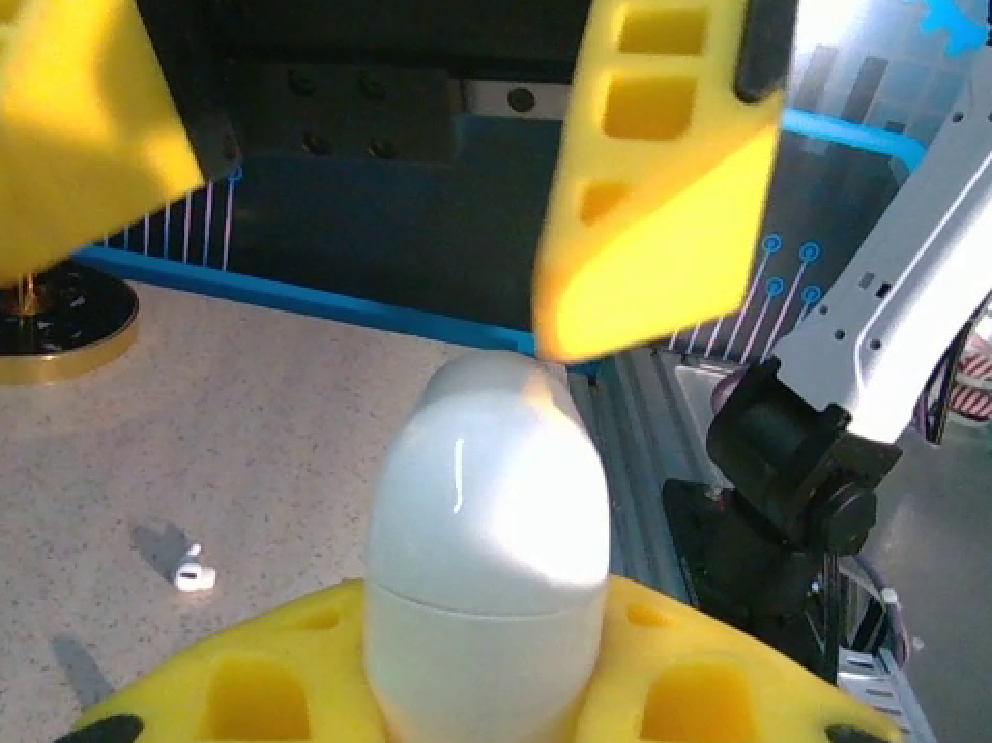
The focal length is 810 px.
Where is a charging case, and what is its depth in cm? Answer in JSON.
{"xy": [489, 547], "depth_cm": 6.1}
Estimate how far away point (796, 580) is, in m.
0.45
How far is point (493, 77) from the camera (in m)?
0.16
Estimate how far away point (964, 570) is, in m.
0.57
